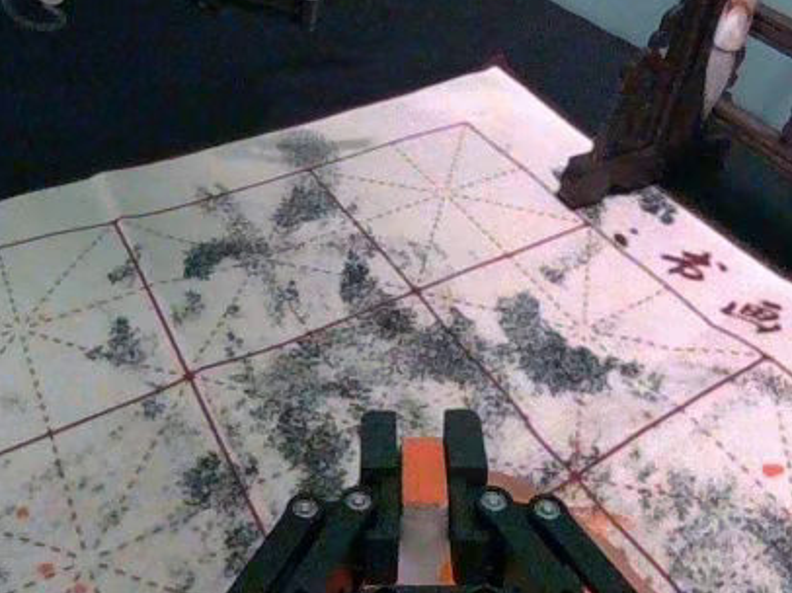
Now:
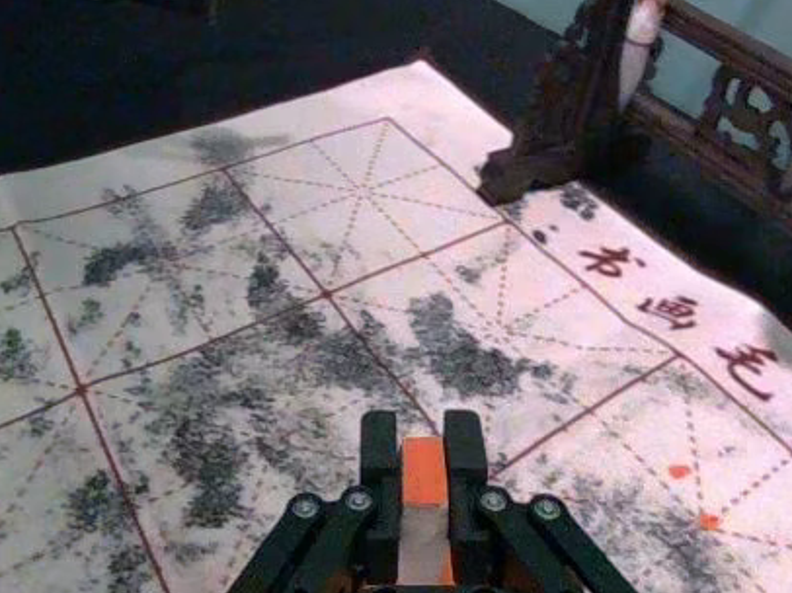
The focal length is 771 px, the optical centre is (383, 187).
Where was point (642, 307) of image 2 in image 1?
[727, 310]
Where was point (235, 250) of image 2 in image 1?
[325, 247]
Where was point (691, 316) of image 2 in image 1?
[776, 320]
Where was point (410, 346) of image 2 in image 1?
[500, 342]
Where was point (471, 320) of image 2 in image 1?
[557, 319]
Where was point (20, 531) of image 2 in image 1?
[140, 505]
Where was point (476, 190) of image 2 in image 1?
[556, 193]
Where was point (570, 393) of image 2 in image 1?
[660, 391]
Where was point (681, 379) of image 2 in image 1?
[770, 381]
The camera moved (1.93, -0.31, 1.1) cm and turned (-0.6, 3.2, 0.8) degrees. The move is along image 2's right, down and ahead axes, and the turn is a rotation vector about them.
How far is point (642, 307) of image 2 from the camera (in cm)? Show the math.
Same point in image 1: (727, 310)
Lens distortion: small
With the camera's turn undone = (727, 310) rotated by (0.6, -3.2, -0.8) degrees = (678, 295)
Disparity in x = 678 - 642 = 36 px
Pixels from centre = 678 - 383 = 295 px
Depth = (focal length * move right - pixels from centre * move ahead) / disparity = (771 * 1.93 - 295 * 1.1) / 36 = (1488.03 - 324.5) / 36 = 1163.53 / 36 = 32.3 cm
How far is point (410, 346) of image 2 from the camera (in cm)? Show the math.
Same point in image 1: (500, 342)
Lens distortion: small
With the camera's turn undone = (500, 342) rotated by (0.6, -3.2, -0.8) degrees = (458, 331)
Disparity in x = 458 - 410 = 48 px
Pixels from centre = 458 - 383 = 75 px
Depth = (focal length * move right - pixels from centre * move ahead) / disparity = (771 * 1.93 - 75 * 1.1) / 48 = (1488.03 - 82.5) / 48 = 1405.53 / 48 = 29.3 cm
